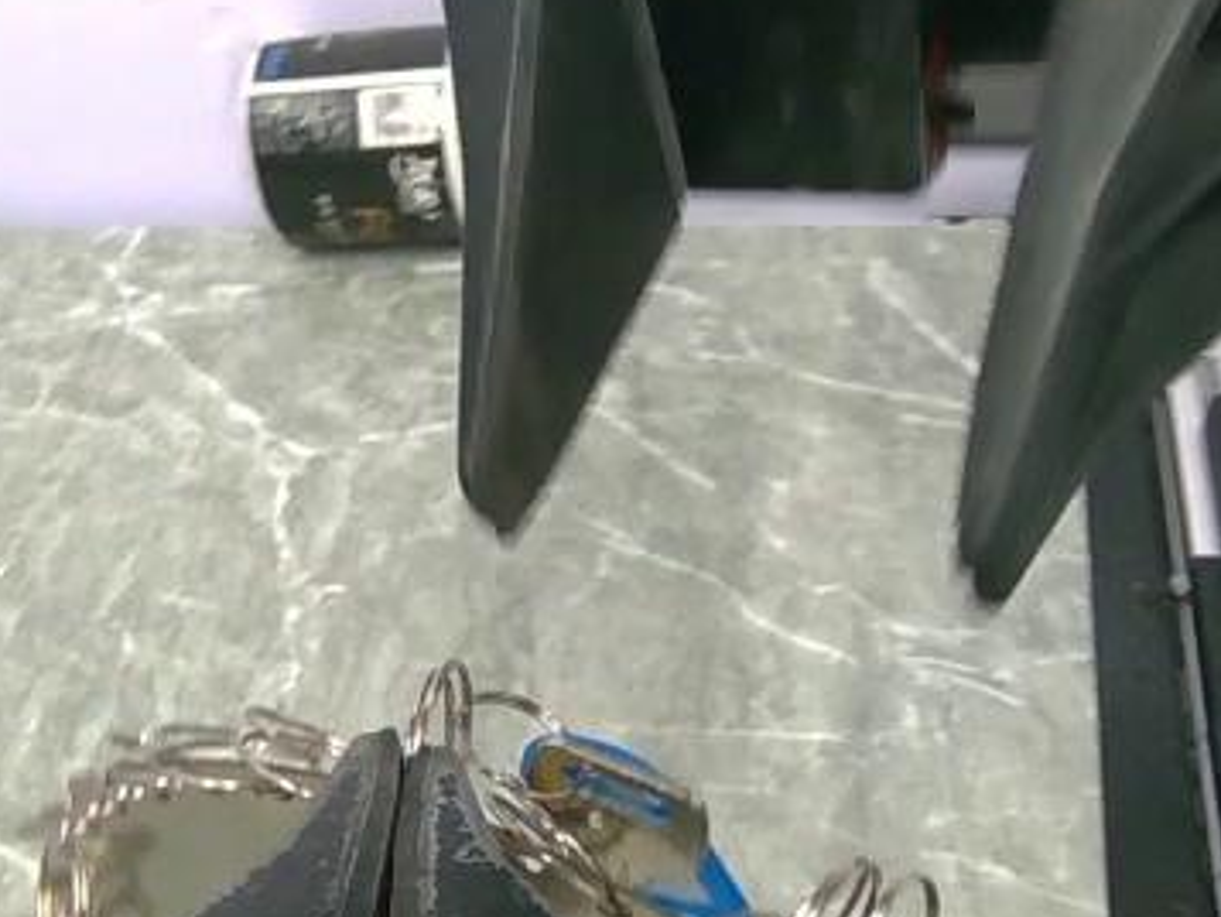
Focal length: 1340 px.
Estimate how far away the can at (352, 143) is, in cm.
62.6
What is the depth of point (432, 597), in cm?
52.2
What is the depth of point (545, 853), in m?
0.162
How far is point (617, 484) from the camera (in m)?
0.548
